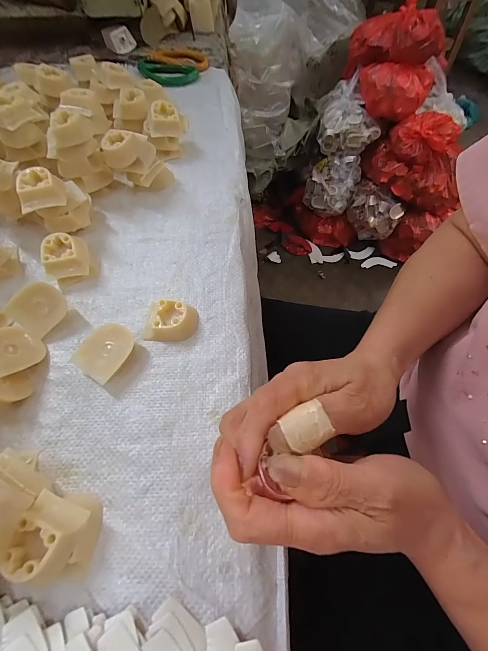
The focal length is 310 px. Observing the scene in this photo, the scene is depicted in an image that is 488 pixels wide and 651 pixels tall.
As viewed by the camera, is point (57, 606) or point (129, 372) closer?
point (57, 606)

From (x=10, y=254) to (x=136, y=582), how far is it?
12.62 inches

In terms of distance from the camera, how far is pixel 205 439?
245mm

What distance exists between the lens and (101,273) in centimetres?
32.4

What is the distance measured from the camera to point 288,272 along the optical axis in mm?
1186

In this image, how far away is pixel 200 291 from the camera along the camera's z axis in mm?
308

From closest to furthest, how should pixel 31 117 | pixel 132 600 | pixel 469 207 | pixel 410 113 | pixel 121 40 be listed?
pixel 132 600 < pixel 469 207 < pixel 31 117 < pixel 121 40 < pixel 410 113

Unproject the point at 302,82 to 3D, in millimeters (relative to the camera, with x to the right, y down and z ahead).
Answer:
(213, -867, 1081)

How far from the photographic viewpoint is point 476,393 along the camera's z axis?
0.22 meters

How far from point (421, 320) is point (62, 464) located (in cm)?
29.2

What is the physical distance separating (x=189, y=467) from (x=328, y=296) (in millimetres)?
996

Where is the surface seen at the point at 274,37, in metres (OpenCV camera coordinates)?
(0.087, -0.811, 0.855)

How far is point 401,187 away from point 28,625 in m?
1.23

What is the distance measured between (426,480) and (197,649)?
0.16m

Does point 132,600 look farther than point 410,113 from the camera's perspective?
No

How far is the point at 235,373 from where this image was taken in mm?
269

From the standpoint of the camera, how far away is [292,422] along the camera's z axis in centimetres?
15.7

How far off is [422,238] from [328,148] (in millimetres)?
476

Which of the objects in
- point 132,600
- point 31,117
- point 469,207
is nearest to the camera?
point 132,600

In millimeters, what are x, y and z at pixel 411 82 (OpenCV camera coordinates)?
(527, -762, 928)

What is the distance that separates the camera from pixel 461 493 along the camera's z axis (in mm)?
224

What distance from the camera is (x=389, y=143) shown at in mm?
1025
